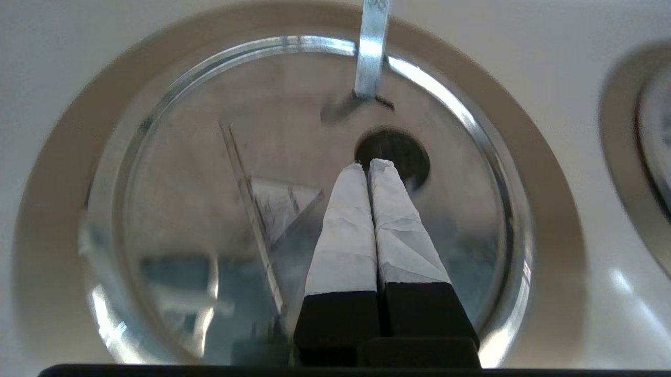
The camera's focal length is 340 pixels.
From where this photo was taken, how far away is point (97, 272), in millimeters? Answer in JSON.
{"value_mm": 161}
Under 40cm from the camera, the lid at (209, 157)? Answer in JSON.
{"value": true}
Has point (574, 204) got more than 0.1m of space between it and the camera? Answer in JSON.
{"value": true}
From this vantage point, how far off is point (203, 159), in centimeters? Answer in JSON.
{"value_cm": 19.8}
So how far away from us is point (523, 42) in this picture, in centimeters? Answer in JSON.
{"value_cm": 29.1}
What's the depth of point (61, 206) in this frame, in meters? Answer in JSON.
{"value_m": 0.172}
